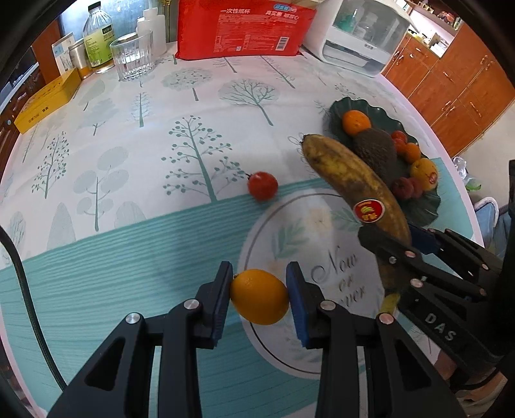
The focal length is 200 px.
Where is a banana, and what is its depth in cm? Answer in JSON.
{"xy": [335, 163], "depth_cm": 13.1}
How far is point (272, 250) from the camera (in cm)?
17.8
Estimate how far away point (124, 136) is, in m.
0.20
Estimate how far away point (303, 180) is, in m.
0.21
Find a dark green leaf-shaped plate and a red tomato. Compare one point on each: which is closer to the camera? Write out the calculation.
Dark green leaf-shaped plate: at (421, 212), depth ≈ 22.1 cm
Red tomato: at (263, 186), depth ≈ 18.2 cm
Comparison: 18.2 < 22.1
Closer: red tomato
